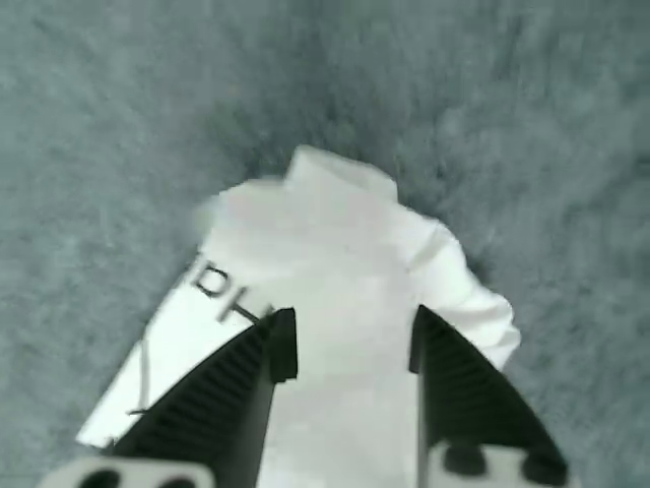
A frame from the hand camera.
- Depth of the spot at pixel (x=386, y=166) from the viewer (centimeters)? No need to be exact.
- 20 cm
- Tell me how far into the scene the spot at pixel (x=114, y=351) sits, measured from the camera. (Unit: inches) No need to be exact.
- 8 in
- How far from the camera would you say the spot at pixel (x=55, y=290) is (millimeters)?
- 218 mm
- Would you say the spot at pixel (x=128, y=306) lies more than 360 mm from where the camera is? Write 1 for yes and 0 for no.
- 0
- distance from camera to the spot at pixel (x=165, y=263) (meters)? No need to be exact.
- 0.21 m
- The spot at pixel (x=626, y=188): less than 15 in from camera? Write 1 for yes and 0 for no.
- 1
